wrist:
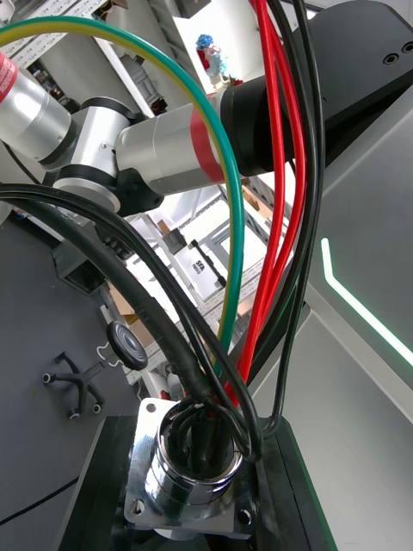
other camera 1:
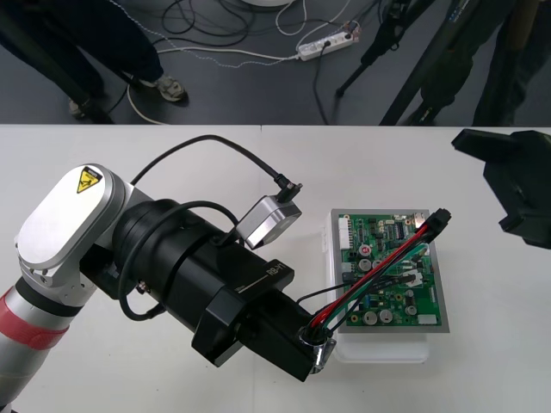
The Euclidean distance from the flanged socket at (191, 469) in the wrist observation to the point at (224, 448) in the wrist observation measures 0.4 inches.
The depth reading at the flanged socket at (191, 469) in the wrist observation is 3.5 inches.
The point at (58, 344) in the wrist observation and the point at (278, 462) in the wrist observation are 89.7 inches apart.
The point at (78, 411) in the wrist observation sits 82.3 inches from the camera.
